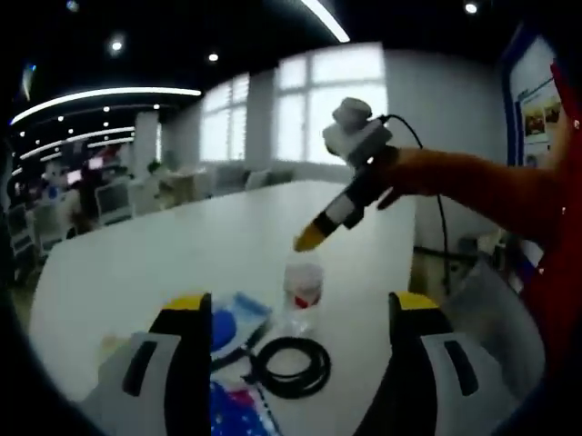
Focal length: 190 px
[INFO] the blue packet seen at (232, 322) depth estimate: 27.8 cm
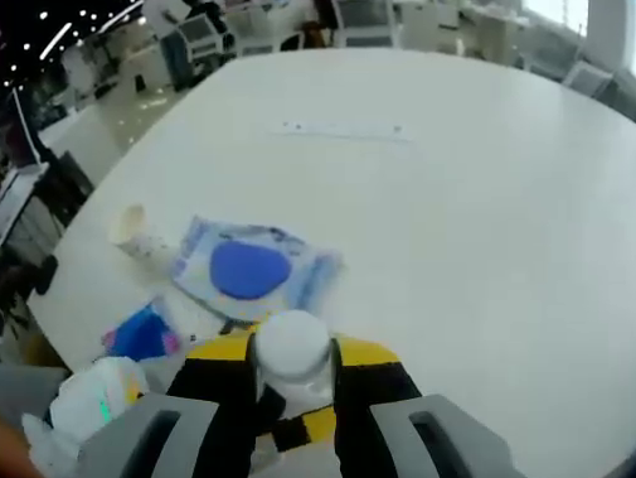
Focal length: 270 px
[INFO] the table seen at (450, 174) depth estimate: 37.9 cm
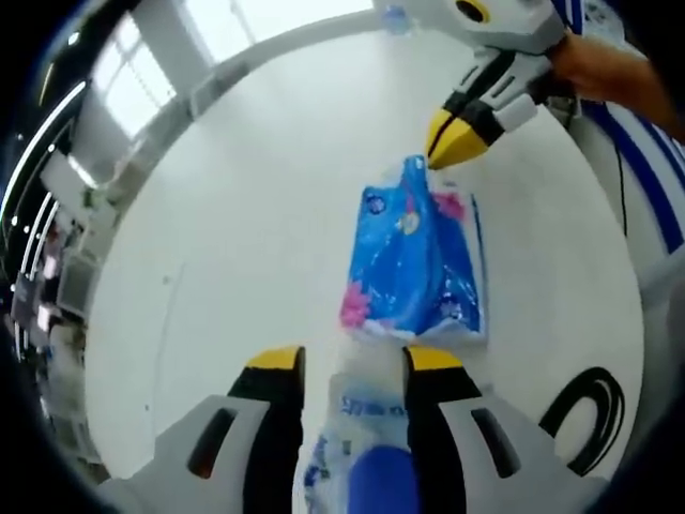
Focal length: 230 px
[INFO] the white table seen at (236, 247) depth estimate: 23.2 cm
